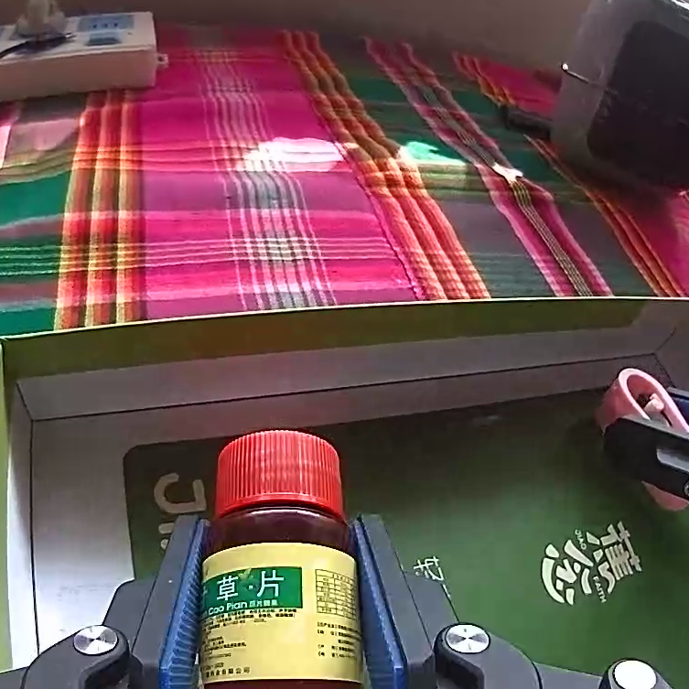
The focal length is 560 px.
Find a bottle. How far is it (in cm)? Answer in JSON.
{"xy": [277, 605], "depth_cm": 8.8}
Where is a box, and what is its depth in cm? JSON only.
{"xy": [456, 411], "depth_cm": 16.8}
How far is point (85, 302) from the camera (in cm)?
17.7
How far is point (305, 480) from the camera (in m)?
0.107
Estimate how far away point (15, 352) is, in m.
0.124
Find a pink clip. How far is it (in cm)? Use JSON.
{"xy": [633, 394], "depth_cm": 16.0}
